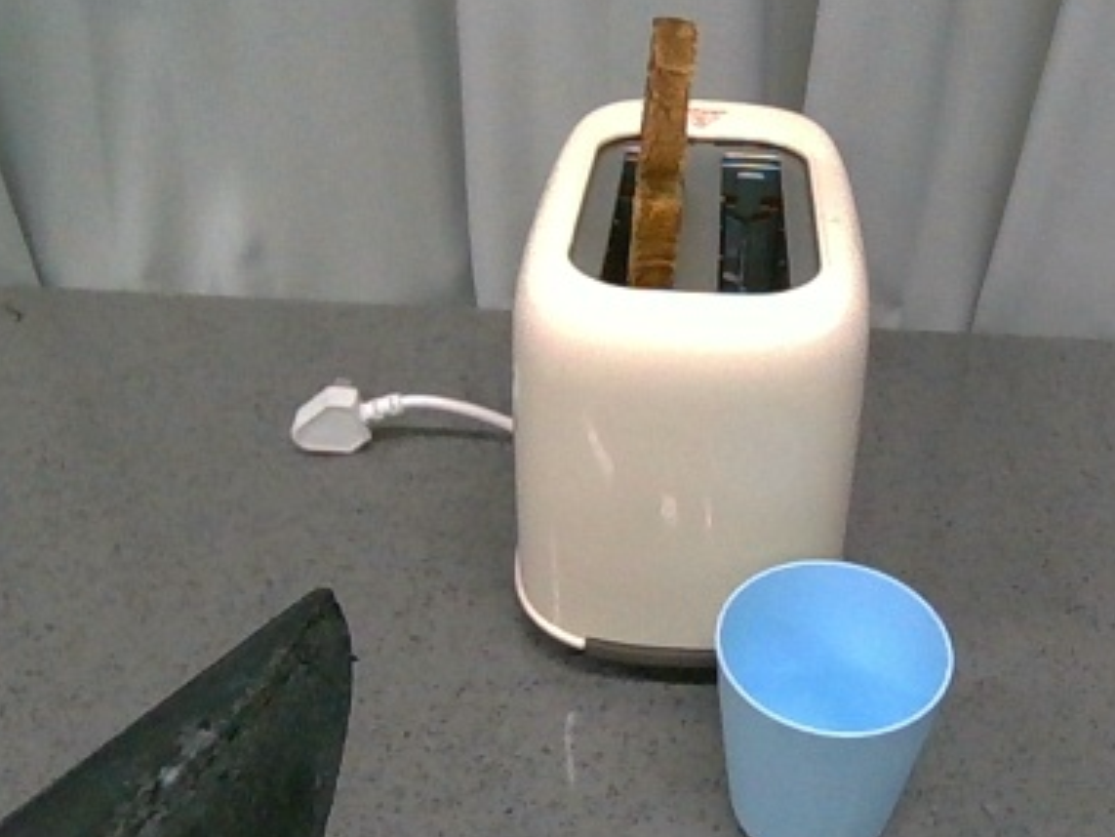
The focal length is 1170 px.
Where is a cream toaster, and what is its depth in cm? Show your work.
Position in the image: (686, 390)
Opposite edges: (513, 381), (861, 381)
Apparent size = 861 - 513 = 348 px
True size ≈ 12.2 cm
Distance from the camera = focal length × true size / apparent size = 1170 × 12.2 / 348 = 41.0 cm
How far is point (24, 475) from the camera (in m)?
0.56
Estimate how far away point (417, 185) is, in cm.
68.6
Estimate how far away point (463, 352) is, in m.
0.67
